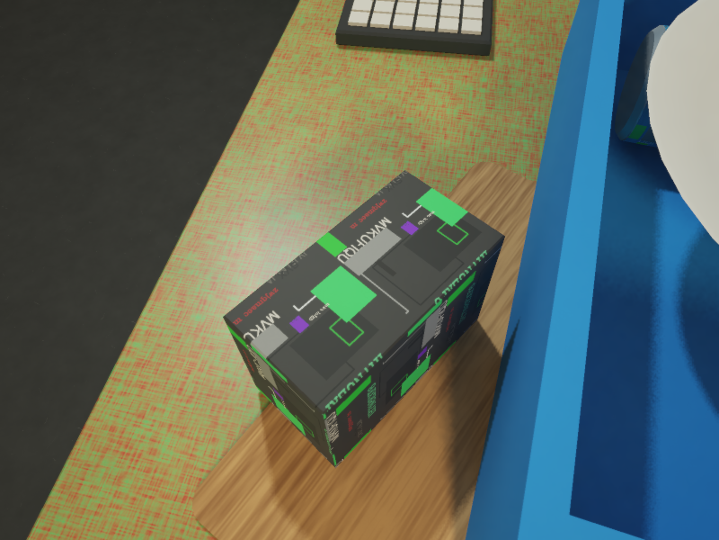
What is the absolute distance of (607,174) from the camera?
0.368 metres

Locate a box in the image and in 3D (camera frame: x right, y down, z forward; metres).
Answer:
[366, 311], at (0.003, 0.017, 0.224)

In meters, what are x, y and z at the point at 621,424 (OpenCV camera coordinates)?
(0.133, 0.078, 0.273)

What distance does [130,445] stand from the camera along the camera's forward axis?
27.8 centimetres

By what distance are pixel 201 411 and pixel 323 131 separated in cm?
22.2

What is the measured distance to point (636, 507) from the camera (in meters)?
0.251

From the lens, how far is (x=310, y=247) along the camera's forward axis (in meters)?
0.243

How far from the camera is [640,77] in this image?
346mm

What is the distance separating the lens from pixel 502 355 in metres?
0.295

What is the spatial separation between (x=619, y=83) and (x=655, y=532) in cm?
32.5

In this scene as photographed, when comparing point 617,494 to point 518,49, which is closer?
point 617,494

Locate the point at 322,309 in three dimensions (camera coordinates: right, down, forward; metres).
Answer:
(-0.016, 0.016, 0.226)

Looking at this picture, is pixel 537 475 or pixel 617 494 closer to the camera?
pixel 537 475

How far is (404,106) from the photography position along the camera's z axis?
41.9 centimetres

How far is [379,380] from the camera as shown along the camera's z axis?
23.1 centimetres

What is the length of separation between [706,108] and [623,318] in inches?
4.67

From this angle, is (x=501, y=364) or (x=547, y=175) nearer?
(x=501, y=364)

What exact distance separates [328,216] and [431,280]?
143 millimetres
